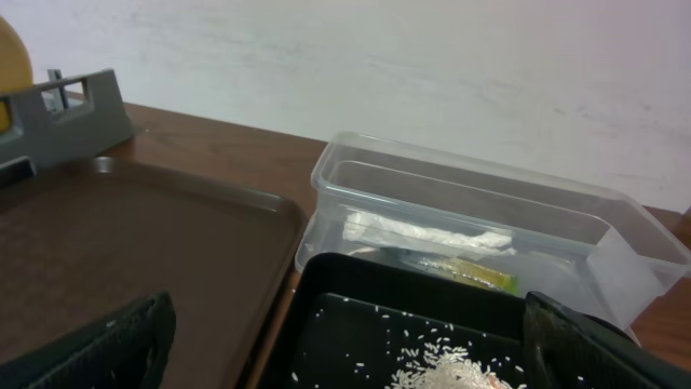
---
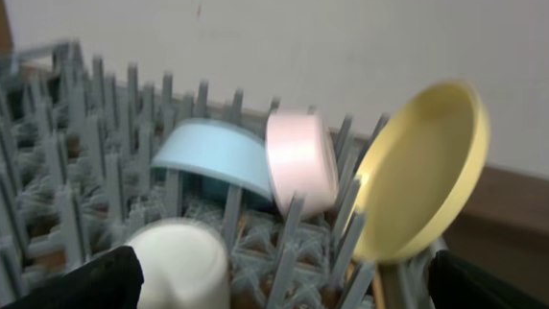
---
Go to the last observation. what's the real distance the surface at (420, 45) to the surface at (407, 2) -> About 7.6 centimeters, straight-line.
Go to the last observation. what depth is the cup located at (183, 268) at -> 15.9 centimeters from the camera.
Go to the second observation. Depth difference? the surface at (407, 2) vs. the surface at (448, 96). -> Close to 21.7 centimeters.
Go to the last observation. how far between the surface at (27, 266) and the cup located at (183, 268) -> Somewhere around 19.0 centimeters.
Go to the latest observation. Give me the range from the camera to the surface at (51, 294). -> Depth: 6.6 centimeters.
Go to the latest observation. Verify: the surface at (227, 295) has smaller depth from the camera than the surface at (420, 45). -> yes
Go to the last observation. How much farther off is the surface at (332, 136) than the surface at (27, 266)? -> About 33.4 centimeters.
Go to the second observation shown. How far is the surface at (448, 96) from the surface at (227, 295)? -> That's roughly 25.5 centimeters.
